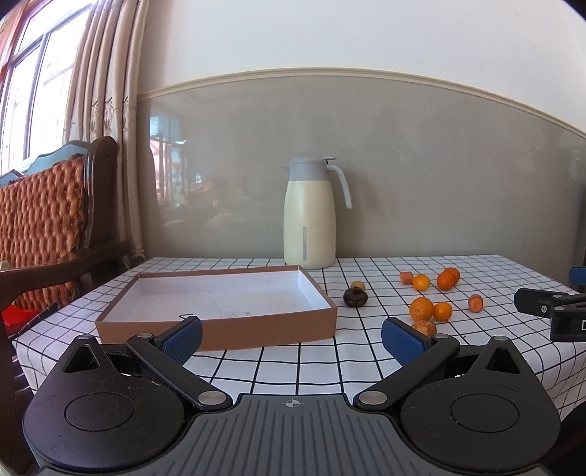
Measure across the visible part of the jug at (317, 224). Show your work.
Physical size: about 27.3 cm
Endpoints: (317, 157), (317, 268)
Size in pixels = 268 - 157 = 111 px
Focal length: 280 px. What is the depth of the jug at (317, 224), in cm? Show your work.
Distance = focal length * physical size / size in pixels = 280 * 27.3 / 111 = 68.9 cm
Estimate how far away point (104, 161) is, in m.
0.667
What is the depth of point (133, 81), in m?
0.671
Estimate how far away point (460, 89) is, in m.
0.674
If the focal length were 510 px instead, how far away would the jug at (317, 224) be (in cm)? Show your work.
Distance = focal length * physical size / size in pixels = 510 * 27.3 / 111 = 125.4 cm
